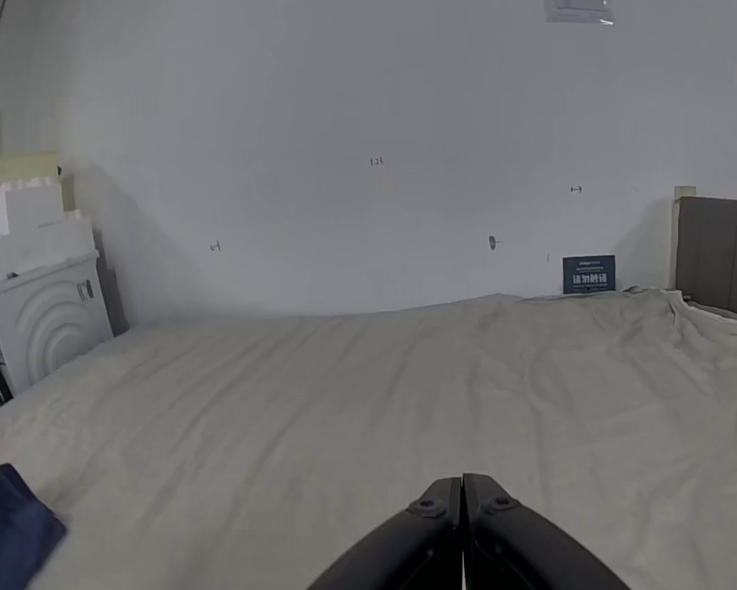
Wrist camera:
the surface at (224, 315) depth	145.3cm.
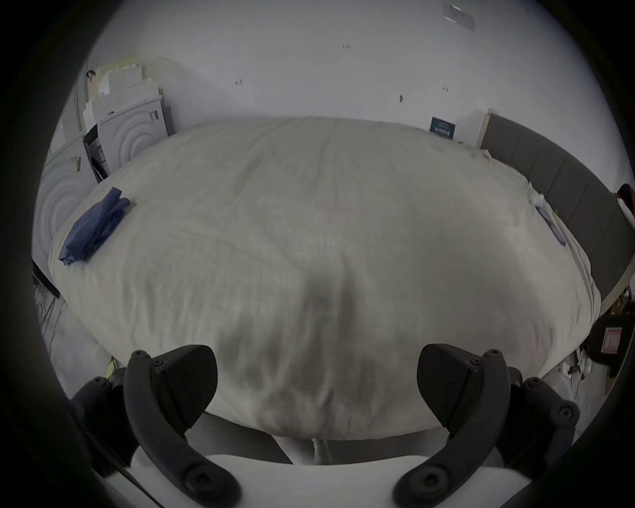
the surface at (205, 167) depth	33.1cm.
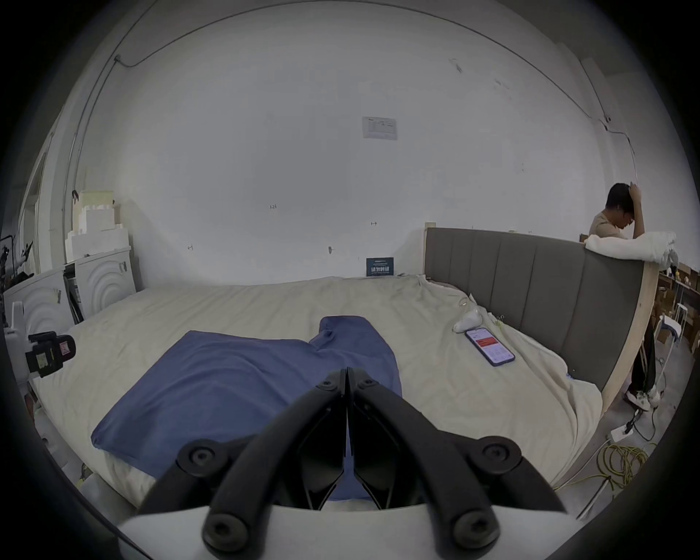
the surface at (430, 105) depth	104.6cm.
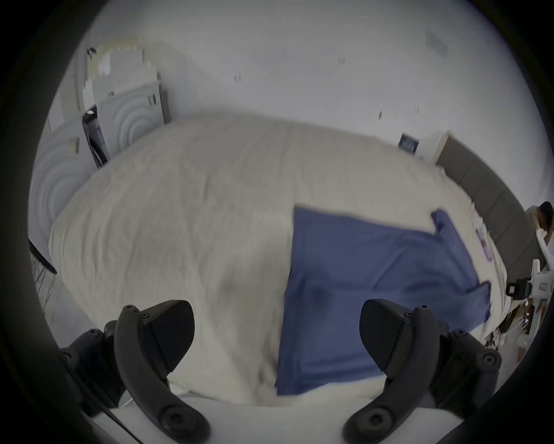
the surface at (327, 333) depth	19.8cm.
